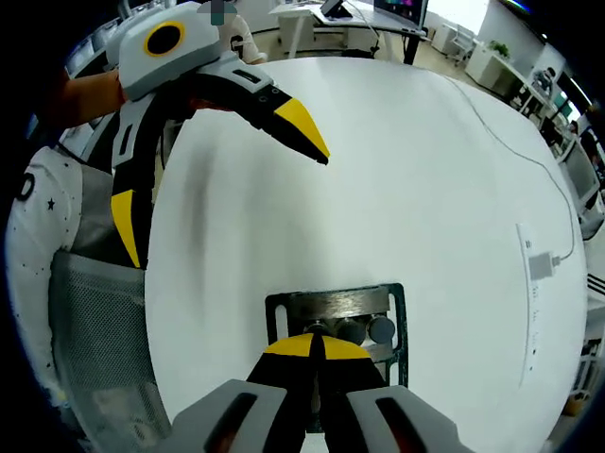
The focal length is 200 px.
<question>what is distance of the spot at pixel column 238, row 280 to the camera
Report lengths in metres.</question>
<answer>about 0.196 metres</answer>
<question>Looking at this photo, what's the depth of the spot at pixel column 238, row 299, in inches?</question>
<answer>about 7.5 inches</answer>
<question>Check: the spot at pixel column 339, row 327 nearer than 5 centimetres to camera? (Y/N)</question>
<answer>N</answer>
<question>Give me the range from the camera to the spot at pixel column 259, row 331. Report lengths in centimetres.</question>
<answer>about 18.1 centimetres</answer>
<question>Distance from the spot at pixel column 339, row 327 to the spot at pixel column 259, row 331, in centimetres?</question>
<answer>about 9.5 centimetres</answer>
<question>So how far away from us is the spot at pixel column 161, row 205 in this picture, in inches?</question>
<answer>about 9.0 inches</answer>
